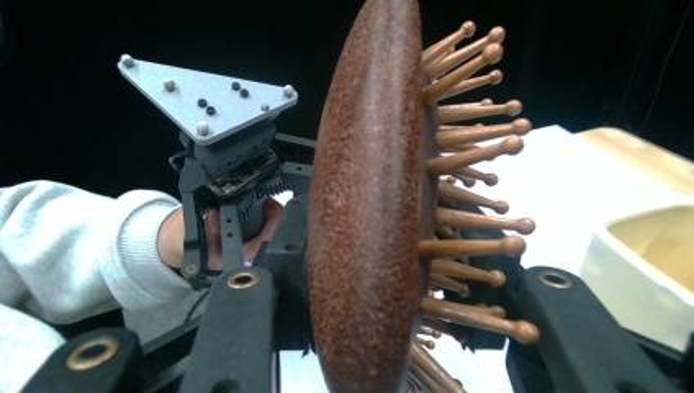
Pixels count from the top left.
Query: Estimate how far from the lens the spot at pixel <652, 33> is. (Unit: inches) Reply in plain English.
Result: The picture puts the spot at pixel <652, 33> at a depth of 41.4 inches.
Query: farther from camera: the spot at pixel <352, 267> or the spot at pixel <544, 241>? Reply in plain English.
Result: Of the spot at pixel <352, 267> and the spot at pixel <544, 241>, the more remote from the camera is the spot at pixel <544, 241>.
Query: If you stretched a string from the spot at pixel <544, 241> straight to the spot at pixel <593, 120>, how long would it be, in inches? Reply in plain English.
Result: In the real scene, the spot at pixel <544, 241> and the spot at pixel <593, 120> are separated by 43.7 inches, point to point.
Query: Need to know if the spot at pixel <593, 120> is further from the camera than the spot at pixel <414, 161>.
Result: yes
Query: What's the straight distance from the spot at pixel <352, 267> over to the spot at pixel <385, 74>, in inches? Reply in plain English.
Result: Measured in 3D, the distance from the spot at pixel <352, 267> to the spot at pixel <385, 74> is 1.3 inches.
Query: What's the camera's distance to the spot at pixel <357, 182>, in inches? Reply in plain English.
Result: The z-distance from the camera to the spot at pixel <357, 182> is 2.4 inches.
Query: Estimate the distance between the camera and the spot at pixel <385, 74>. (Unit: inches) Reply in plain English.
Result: In this image, the depth of the spot at pixel <385, 74> is roughly 2.5 inches.
